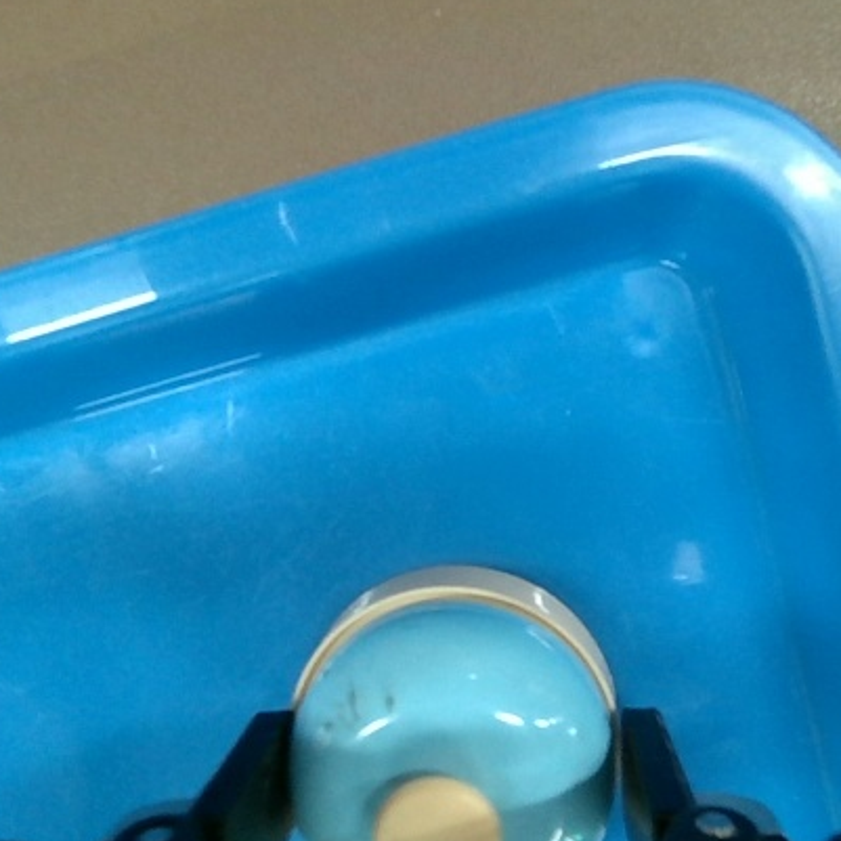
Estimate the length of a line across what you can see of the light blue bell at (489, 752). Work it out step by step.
Actual size ~ 5.5 cm
Edges: (292, 752), (617, 752)
Size in the image = 617 - 292 = 325 px
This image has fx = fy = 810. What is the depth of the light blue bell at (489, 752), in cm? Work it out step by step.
Distance = focal length * actual size / size in the image = 810 * 5.5 / 325 = 13.7 cm
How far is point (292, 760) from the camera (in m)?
0.14
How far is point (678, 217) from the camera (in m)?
0.13
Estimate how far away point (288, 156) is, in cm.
15.8
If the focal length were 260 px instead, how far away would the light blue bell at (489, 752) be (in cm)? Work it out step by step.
Distance = focal length * actual size / size in the image = 260 * 5.5 / 325 = 4.4 cm
